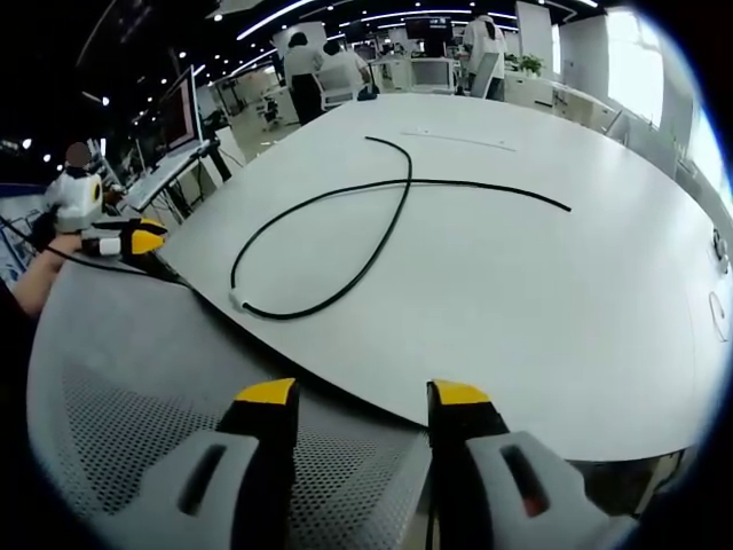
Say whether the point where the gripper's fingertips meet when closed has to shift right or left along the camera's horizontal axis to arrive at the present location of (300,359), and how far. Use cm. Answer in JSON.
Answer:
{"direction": "left", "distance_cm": 7.4}

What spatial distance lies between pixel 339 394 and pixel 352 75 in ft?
10.560

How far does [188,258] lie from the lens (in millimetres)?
404

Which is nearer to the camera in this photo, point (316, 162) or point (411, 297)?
point (411, 297)

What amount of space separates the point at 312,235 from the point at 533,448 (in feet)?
1.169

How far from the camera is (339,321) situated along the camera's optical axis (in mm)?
258

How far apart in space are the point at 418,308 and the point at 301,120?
4128 millimetres

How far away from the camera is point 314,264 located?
1.042 feet

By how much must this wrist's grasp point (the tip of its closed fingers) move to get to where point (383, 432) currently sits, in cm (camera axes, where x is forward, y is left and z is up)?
(5.0, -1.0, -6.9)

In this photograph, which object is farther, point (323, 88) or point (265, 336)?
point (323, 88)

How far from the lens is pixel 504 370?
190 millimetres

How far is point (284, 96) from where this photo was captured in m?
3.185

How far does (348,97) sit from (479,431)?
3.315 m

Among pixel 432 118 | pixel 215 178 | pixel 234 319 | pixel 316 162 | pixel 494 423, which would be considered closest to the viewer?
pixel 494 423

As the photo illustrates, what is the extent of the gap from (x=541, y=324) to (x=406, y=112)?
77.7cm

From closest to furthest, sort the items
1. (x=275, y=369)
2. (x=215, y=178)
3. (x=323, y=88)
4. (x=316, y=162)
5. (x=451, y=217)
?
(x=275, y=369) < (x=451, y=217) < (x=316, y=162) < (x=215, y=178) < (x=323, y=88)

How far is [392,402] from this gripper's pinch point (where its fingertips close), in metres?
0.088

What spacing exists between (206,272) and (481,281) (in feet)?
1.402

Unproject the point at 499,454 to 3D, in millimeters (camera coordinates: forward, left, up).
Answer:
(48, -39, -51)

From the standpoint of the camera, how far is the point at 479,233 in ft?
0.975

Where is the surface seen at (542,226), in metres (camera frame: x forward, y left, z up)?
(0.283, -0.259, 0.077)

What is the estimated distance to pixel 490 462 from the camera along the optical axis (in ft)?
0.150

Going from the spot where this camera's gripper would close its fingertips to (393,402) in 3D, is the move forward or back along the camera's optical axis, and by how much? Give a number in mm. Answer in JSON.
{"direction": "forward", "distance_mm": 71}

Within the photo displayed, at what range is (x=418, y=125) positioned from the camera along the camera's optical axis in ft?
1.893

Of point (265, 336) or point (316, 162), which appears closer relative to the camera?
point (265, 336)

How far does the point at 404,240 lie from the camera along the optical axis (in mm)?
312

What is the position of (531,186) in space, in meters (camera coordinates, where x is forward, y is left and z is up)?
(0.343, -0.300, 0.168)
